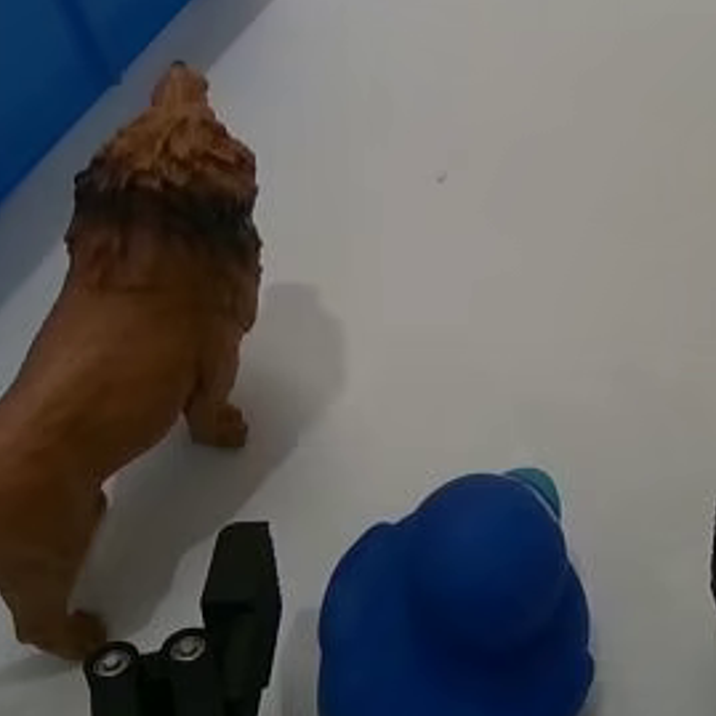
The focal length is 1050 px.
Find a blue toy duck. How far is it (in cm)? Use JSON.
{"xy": [453, 610], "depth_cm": 15.3}
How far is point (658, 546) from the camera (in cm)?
19.9
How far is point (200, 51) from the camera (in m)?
0.27
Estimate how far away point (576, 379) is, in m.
0.22
